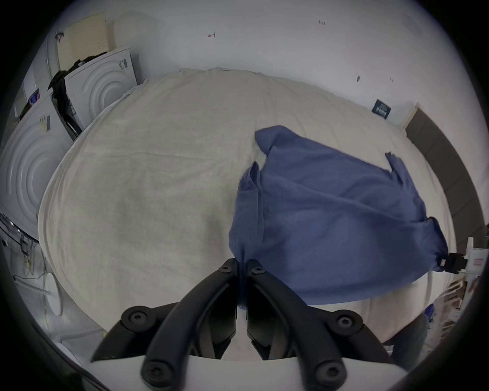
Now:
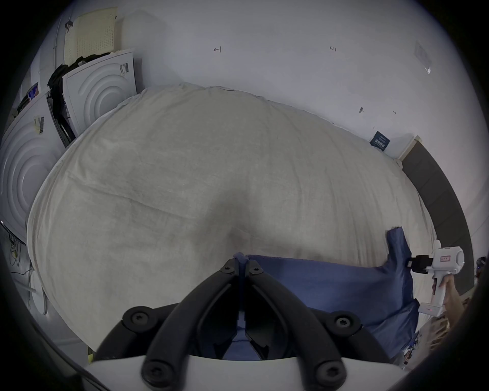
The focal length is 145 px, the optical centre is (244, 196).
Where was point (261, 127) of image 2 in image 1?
[263, 94]
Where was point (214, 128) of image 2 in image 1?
[219, 96]
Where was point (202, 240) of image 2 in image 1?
[219, 174]
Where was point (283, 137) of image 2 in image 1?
[284, 100]
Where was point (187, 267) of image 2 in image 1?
[205, 198]
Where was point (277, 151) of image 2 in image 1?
[281, 109]
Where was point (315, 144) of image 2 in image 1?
[315, 105]
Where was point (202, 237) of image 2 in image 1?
[218, 171]
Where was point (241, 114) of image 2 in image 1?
[242, 85]
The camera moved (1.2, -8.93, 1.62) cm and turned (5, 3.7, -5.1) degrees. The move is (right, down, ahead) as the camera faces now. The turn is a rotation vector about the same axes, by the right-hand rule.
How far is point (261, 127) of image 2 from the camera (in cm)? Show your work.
Match in image 1: (263, 94)
Lens distortion: too large to triangulate
Depth by eye ≈ 44.9 cm
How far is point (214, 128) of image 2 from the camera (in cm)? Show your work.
Match in image 1: (219, 96)
Lens distortion: too large to triangulate
Depth by eye ≈ 39.8 cm
